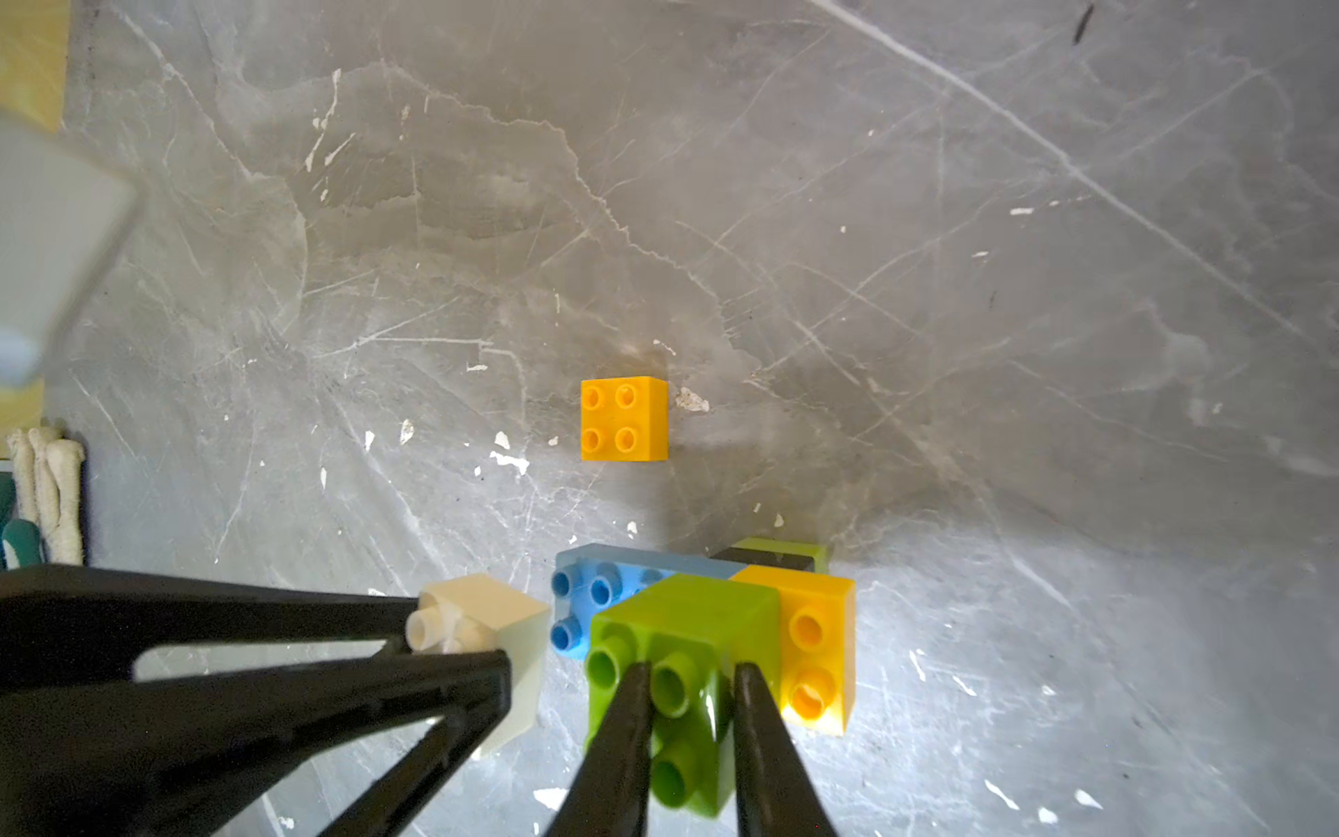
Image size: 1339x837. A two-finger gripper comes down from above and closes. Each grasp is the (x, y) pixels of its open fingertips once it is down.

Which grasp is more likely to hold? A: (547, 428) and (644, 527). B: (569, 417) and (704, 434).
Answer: B

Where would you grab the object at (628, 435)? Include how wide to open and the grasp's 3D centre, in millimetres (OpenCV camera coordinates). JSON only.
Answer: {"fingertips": [[578, 420], [692, 421]], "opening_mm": 50, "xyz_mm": [-22, 1, 186]}

